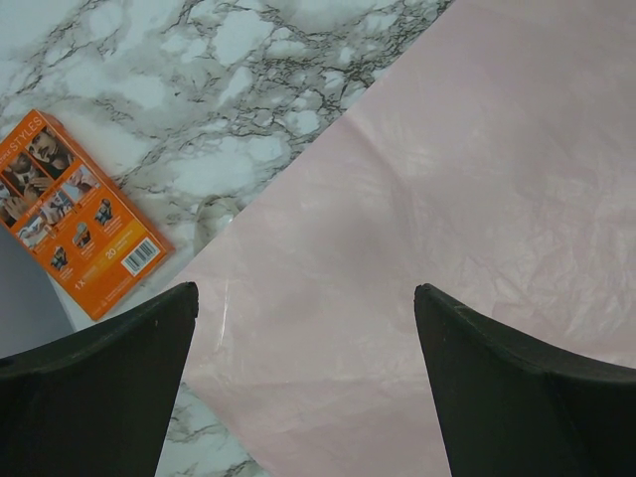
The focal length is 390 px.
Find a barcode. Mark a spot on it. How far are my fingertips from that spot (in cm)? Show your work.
Where the fingertips would meet: at (303, 292), depth ≈ 14.9 cm
Barcode: at (146, 250), depth ≈ 35.0 cm
Ahead = object depth - fingertip depth = 35.0 - 14.9 = 20.1 cm
Right of the fingertips ≈ -15.1 cm
Down from the fingertips ≈ -1.2 cm
Distance = √(ahead² + right² + down²) = √(20.1² + (-15.1)² + (-1.2)²) = 25.2 cm
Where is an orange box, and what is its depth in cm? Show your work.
Location: (63, 208)
Edge pixels: (27, 249), (106, 177)
Size in pixels = √((106 - 27)² + (249 - 177)²) = 107 px
Actual size ≈ 10.1 cm
Depth = focal length × actual size / size in pixels = 390 × 10.1 / 107 = 36.8 cm
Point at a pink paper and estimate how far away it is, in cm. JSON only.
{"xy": [475, 178], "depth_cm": 35.3}
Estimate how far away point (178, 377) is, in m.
0.132
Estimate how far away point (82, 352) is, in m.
0.083
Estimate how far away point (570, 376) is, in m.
0.063
